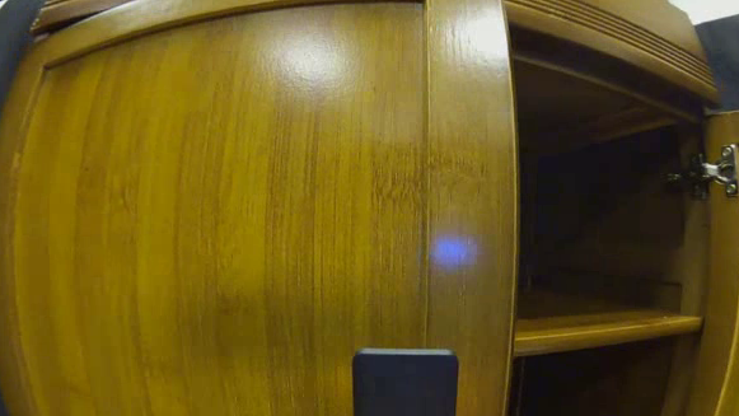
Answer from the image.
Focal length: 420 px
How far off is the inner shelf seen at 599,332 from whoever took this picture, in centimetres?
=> 24.1 centimetres.
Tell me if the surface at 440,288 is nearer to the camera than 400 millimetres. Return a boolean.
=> True
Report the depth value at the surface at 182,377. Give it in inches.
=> 5.6 inches.
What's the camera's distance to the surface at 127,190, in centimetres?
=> 14.7 centimetres.
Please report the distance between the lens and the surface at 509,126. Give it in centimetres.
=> 14.7 centimetres.
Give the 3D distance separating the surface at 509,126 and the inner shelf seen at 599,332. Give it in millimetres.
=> 196 millimetres.
